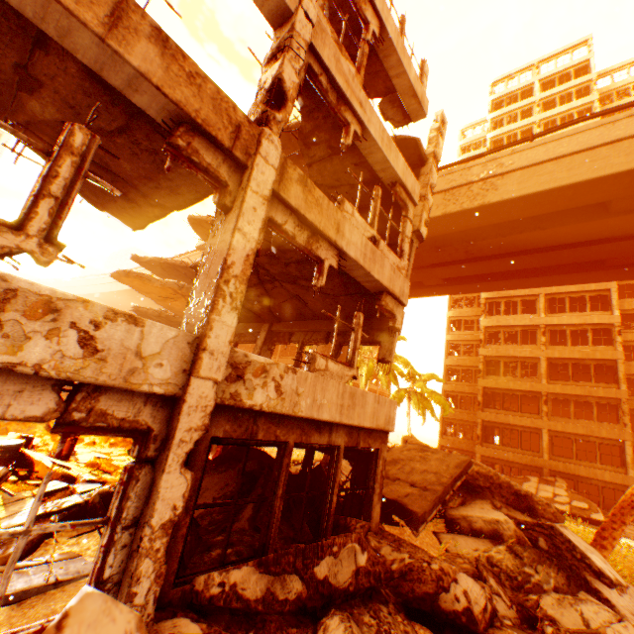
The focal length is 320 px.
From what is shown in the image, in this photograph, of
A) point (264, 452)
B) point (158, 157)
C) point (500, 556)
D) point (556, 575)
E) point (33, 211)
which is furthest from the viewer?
point (264, 452)

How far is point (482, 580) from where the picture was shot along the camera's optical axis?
215 inches

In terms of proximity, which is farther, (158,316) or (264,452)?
(158,316)

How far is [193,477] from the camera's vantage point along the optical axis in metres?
3.40

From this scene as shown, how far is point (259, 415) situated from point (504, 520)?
8.23 metres

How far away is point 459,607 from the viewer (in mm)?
4164

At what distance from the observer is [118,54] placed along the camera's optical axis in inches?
120

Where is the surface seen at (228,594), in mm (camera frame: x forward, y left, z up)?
(3576, 1000, -3135)

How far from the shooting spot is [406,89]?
901 centimetres

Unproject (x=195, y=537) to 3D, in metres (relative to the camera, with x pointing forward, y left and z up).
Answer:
(4.52, 1.73, -3.15)

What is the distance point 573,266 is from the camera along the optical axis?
72.5ft

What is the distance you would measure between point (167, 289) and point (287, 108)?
29.0 ft

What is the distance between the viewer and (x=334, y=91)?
240 inches

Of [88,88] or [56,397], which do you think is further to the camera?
[88,88]

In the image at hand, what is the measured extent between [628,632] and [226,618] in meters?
4.06

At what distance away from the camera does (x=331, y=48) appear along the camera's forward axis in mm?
5844

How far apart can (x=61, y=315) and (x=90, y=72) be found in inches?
111

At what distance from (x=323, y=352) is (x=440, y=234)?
40.3 ft

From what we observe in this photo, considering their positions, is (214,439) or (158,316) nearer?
(214,439)

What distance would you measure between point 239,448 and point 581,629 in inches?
266

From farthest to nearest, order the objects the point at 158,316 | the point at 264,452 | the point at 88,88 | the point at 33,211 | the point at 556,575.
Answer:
the point at 158,316, the point at 264,452, the point at 556,575, the point at 88,88, the point at 33,211

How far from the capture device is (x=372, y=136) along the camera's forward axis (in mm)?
6945

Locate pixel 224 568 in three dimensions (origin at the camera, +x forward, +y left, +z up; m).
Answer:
(3.70, 1.08, -2.93)
